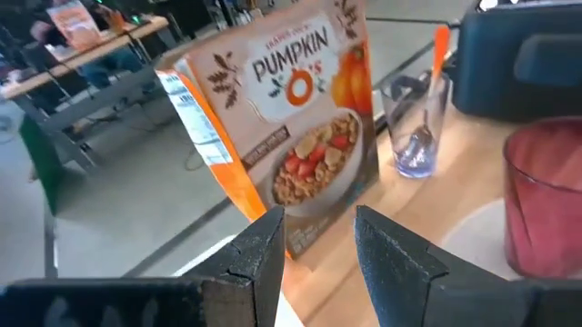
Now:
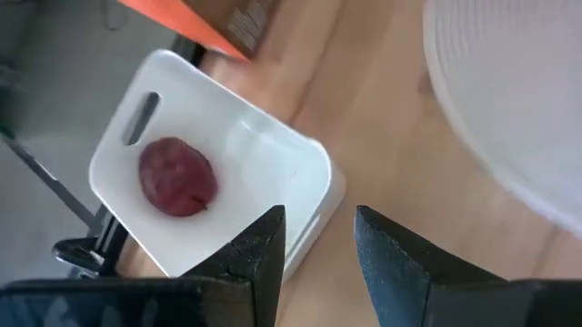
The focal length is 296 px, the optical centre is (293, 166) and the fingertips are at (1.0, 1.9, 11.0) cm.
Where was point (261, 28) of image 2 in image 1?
[308, 241]
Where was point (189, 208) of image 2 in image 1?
out of view
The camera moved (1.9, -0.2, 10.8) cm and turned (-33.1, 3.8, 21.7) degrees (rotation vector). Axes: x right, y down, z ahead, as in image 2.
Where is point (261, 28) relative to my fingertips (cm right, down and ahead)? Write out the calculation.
Same point in image 1: (308, 241)
Lens distortion: small, but the point shifts too little to triangulate reliably
Depth: about 28.8 cm
Right of the camera: about -3.2 cm
Down from the camera: about -13.6 cm
Offset = (right, down, depth) - fingertips = (-3.2, -13.6, 28.8) - (1.0, 1.9, 11.0) = (-4.2, -15.5, 17.8) cm
If I closed now, would that point be between the fingertips? no
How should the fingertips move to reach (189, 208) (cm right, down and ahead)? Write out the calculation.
Same point in image 1: out of view, so can't triangulate
Depth: about 27.7 cm
Right of the camera = (x - centre x) * depth / focal length = (189 - 293) * 27.7 / 296 = -9.7 cm
Down from the camera = (y - centre y) * depth / focal length = (208 - 166) * 27.7 / 296 = 3.9 cm
Offset = (right, down, depth) - fingertips = (-9.7, 3.9, 27.7) - (1.0, 1.9, 11.0) = (-10.7, 2.0, 16.7) cm
If I closed now, would that point be between the fingertips? no
